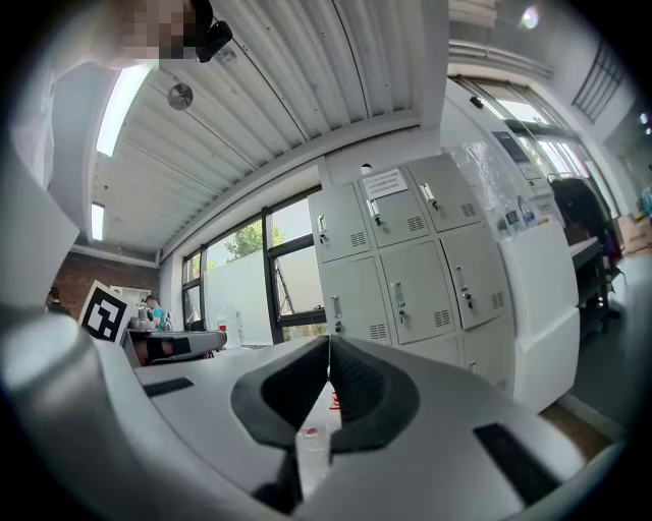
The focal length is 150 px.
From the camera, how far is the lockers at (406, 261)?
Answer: 2.2 feet.
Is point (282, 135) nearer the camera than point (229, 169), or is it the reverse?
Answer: Point (282, 135).
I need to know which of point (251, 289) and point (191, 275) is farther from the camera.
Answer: Point (191, 275).
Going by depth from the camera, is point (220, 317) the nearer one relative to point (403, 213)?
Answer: No.
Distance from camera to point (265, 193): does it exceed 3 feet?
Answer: Yes.
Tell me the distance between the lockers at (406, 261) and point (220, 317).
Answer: 5.4 feet.
